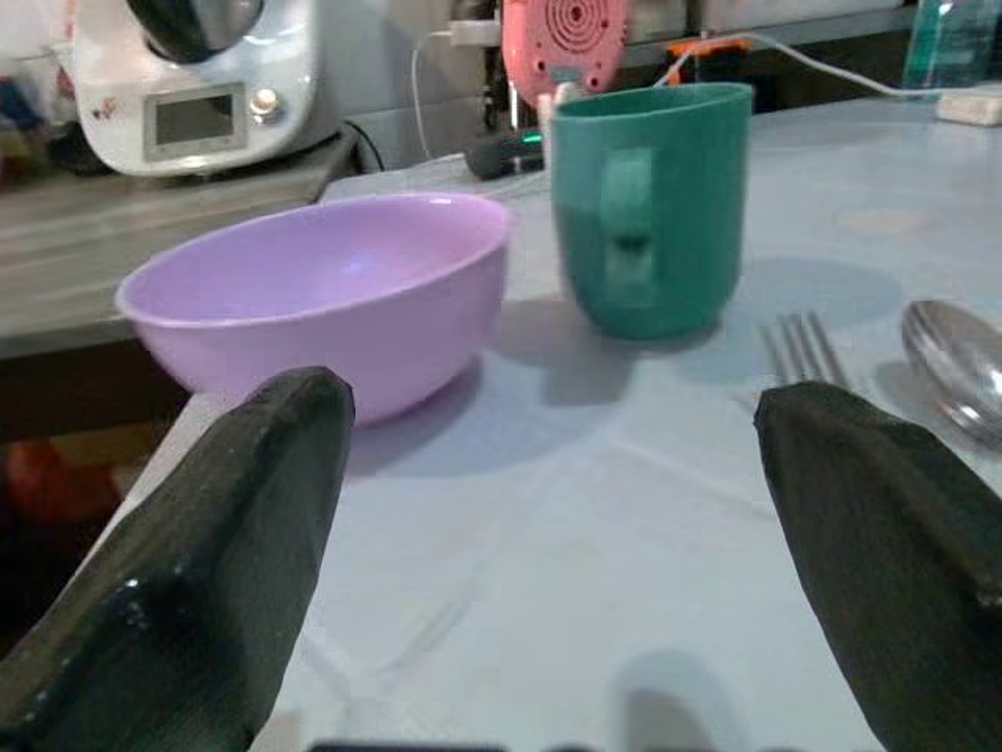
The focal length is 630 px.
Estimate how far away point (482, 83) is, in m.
1.00
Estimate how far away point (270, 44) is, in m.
0.74
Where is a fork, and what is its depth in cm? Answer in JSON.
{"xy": [799, 345], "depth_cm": 25.6}
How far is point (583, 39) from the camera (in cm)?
61.3
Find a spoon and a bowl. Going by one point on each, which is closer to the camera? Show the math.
Spoon: at (955, 348), depth ≈ 20.8 cm
Bowl: at (373, 317), depth ≈ 18.4 cm
Depths: 18.4 < 20.8
Closer: bowl
